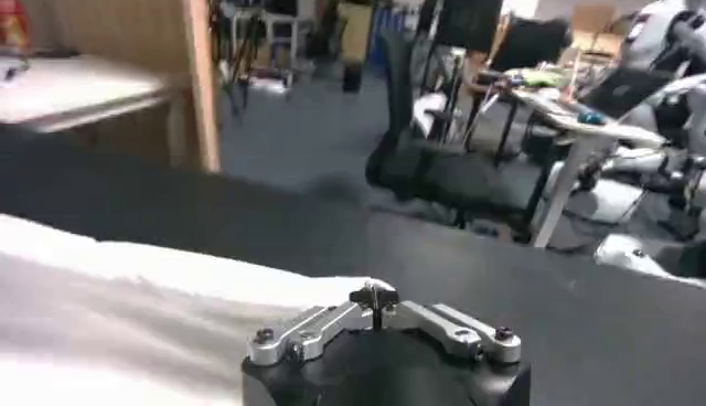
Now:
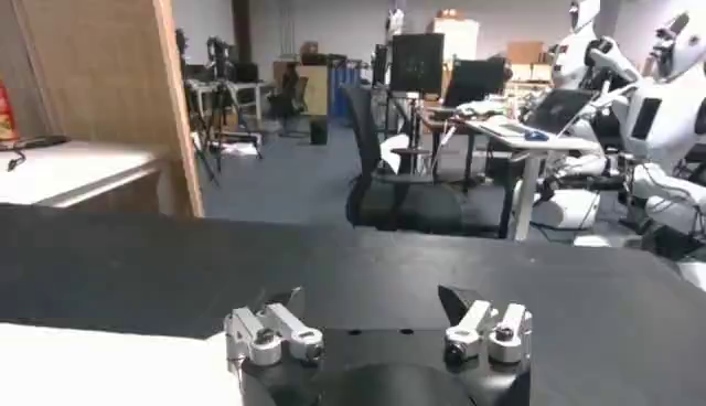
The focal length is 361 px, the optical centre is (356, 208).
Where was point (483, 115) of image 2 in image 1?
[533, 85]
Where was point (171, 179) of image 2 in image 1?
[183, 112]
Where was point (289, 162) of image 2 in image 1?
[317, 107]
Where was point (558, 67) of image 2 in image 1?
[631, 40]
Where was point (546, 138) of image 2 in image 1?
[603, 123]
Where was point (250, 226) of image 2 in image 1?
[245, 187]
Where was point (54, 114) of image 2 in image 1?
[68, 23]
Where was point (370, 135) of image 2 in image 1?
[404, 91]
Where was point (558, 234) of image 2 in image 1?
[588, 225]
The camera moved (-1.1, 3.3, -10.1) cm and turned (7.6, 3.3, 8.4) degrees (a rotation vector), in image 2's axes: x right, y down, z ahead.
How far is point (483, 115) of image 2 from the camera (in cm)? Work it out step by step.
Same point in image 1: (533, 85)
Lens distortion: small
Without the rotation = (533, 85) rotated by (-7.6, -3.3, -8.4) degrees = (487, 117)
Parallax in x = 487 − 483 = 4 px, too small to triangulate
Depth by eye ≈ 199.2 cm
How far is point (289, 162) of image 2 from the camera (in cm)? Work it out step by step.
Same point in image 1: (317, 107)
Lens distortion: small
Without the rotation = (317, 107) rotated by (-7.6, -3.3, -8.4) degrees = (286, 164)
Parallax in x = 286 − 289 = -3 px, too small to triangulate
Depth by eye ≈ 439.9 cm
